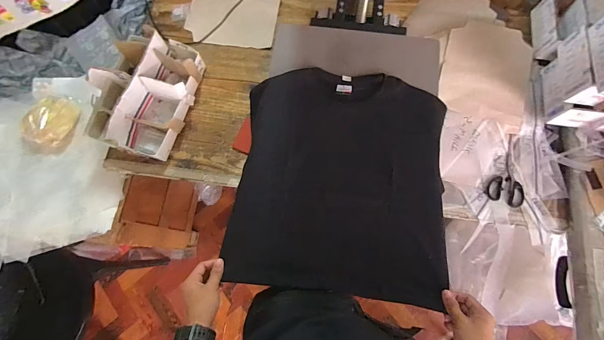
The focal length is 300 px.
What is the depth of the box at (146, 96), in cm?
76.0
